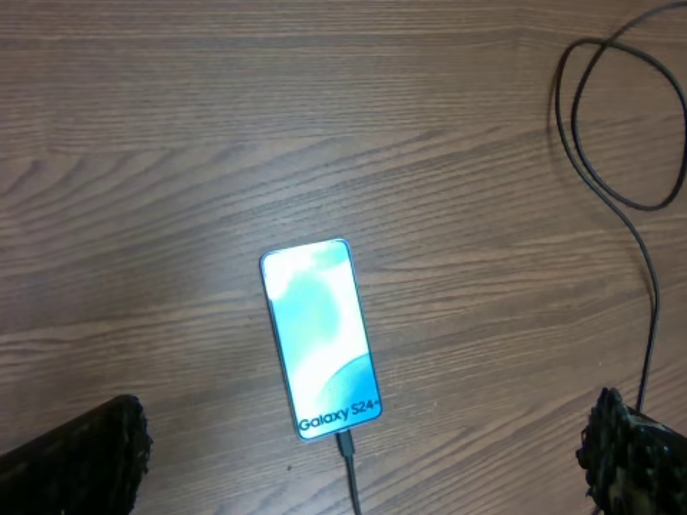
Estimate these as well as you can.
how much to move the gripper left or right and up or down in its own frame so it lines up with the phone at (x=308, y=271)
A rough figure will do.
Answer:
55 millimetres to the left; 108 millimetres down
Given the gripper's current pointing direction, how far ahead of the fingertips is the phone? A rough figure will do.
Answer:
around 274 millimetres
